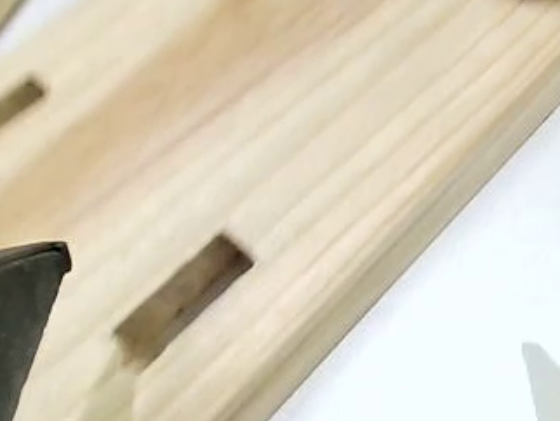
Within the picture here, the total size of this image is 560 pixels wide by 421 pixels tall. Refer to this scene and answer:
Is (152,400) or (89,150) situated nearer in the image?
(152,400)

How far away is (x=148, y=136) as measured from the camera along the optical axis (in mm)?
152

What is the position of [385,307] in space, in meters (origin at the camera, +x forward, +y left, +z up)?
(0.132, -0.027, -0.025)

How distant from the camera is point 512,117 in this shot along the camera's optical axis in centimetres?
13.4

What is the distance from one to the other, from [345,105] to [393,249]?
43mm

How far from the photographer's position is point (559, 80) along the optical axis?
0.142m

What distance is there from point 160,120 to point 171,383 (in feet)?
0.246

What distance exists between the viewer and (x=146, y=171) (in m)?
0.146

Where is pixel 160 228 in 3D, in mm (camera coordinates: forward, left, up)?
(135, 30, -5)

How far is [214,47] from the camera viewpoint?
0.164m

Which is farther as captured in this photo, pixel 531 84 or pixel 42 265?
pixel 531 84

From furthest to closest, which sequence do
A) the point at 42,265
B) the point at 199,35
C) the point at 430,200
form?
the point at 199,35, the point at 430,200, the point at 42,265

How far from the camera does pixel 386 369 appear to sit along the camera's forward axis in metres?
0.124

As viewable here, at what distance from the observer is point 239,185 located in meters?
0.136

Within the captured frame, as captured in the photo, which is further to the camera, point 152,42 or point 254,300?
point 152,42

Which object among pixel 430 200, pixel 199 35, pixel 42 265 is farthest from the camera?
pixel 199 35

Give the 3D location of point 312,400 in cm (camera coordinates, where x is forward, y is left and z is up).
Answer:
(12.4, -0.8, -4.5)

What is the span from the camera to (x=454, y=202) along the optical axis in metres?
0.134

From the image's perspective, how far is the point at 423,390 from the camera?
0.394 ft

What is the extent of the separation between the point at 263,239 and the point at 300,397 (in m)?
0.039

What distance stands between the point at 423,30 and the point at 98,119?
0.098 m

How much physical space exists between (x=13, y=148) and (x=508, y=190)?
14.2 cm

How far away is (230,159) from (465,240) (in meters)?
0.066
